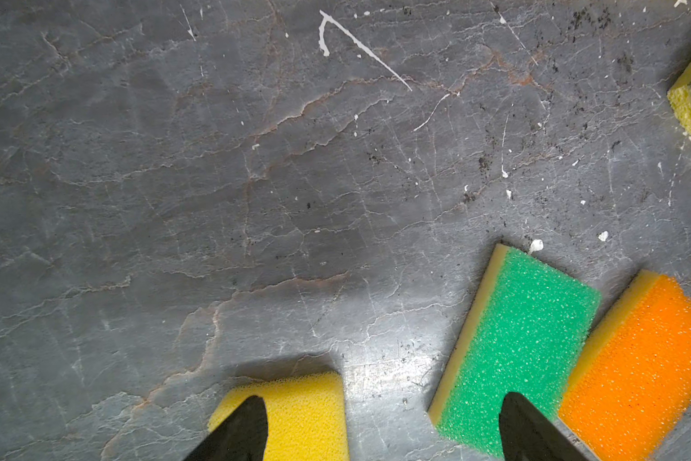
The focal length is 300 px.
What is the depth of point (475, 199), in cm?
20.0
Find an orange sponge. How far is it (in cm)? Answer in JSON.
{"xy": [653, 353], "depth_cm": 19.7}
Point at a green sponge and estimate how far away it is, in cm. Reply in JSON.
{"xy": [533, 308], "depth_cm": 18.5}
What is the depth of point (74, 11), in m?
0.167
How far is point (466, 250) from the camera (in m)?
0.200
